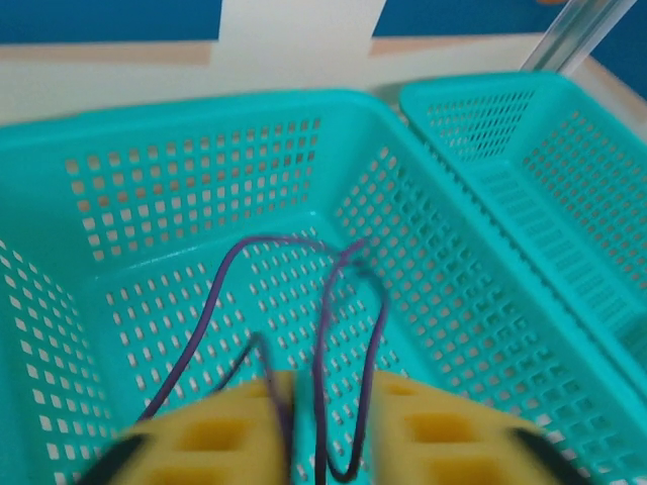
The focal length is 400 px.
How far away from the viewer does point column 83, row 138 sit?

204 millimetres

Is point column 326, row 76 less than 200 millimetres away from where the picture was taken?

no

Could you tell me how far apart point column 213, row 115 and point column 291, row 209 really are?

112 millimetres

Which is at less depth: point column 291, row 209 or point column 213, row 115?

point column 213, row 115

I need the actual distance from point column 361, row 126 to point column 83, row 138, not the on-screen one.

181 millimetres

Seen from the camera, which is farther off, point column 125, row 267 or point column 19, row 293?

point column 125, row 267

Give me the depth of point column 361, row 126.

295 millimetres

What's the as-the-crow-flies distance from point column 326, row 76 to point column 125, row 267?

206 millimetres

